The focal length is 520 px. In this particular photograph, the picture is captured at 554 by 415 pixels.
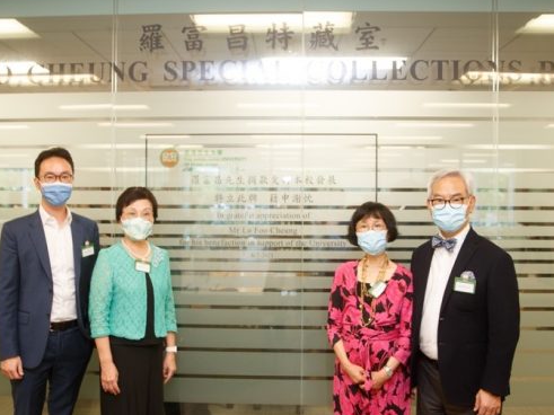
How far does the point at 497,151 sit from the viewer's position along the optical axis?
10.6 ft

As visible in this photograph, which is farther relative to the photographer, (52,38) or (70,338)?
(52,38)

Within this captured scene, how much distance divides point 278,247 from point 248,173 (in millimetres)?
502

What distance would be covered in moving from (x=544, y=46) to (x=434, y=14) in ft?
2.30

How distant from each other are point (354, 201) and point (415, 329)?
37.5 inches

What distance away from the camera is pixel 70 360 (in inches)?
110

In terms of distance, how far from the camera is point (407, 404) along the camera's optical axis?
267 centimetres

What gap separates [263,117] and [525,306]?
6.55 ft

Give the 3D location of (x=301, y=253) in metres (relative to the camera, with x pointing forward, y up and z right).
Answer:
(3.22, -0.29, 0.15)

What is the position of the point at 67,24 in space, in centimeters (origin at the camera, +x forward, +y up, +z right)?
(331, 119, -136)

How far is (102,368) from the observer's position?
256 centimetres

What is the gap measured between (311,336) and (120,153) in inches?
65.7

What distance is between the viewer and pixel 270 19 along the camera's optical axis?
10.8 ft

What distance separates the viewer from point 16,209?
328 centimetres

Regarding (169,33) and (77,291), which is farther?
(169,33)

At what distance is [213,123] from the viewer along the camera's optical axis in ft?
10.6

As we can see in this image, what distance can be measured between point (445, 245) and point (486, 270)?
0.22m

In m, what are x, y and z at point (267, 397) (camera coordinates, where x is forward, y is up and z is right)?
(3.23, -1.19, -0.06)

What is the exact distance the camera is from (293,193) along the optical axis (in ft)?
10.6

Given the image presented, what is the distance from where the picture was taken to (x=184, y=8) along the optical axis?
330 centimetres

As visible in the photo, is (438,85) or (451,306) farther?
(438,85)
